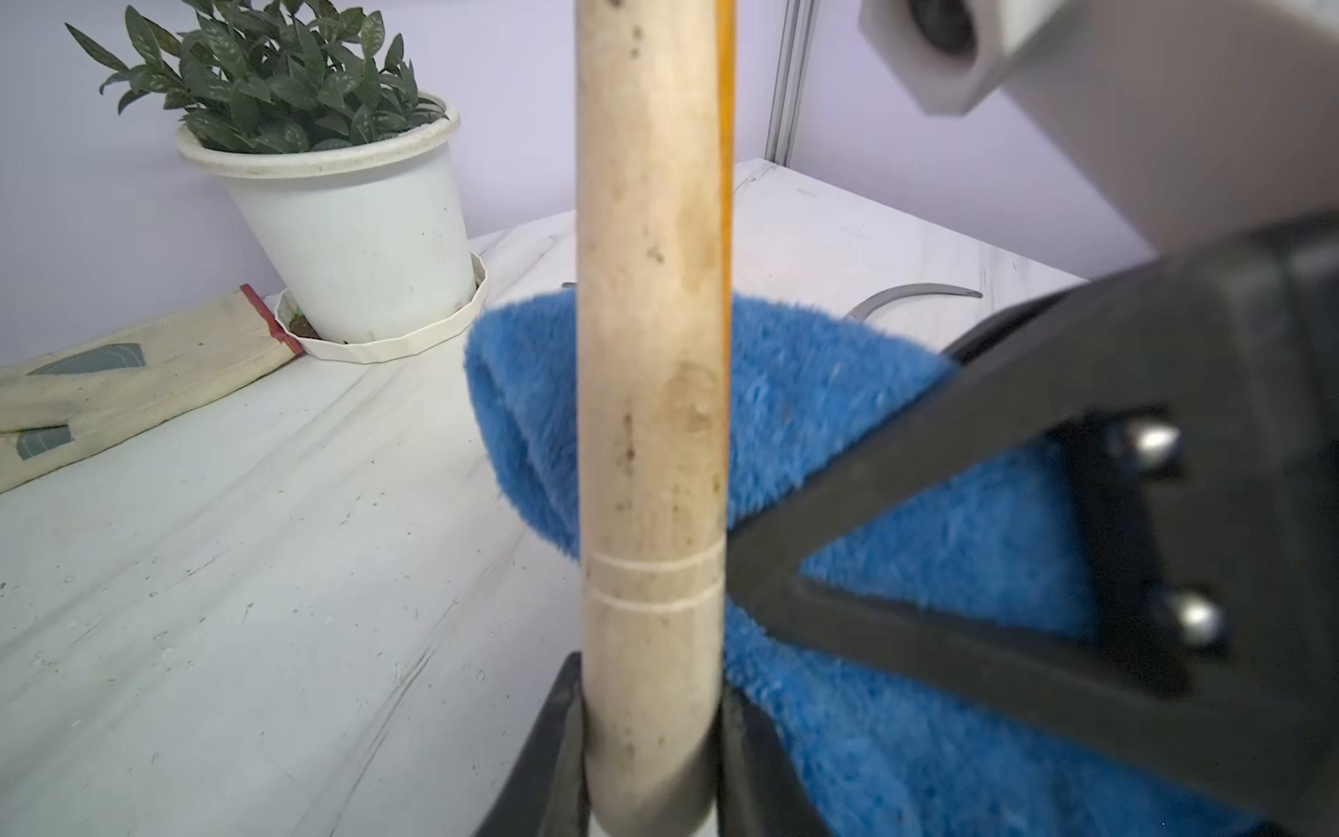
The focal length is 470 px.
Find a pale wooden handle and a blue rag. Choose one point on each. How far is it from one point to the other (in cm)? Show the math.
Pale wooden handle: pixel (653, 289), depth: about 5.9 cm
Blue rag: pixel (959, 550), depth: about 7.6 cm
Offset in the image plane: about 6.1 cm
Depth offset = 7.6 - 5.9 = 1.7 cm
Straight-line distance = sqrt(offset in the image plane^2 + depth offset^2) = sqrt(6.1^2 + 1.7^2) = 6.3 cm
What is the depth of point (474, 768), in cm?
18.9
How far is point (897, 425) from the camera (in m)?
0.074
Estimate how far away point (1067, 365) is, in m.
0.061
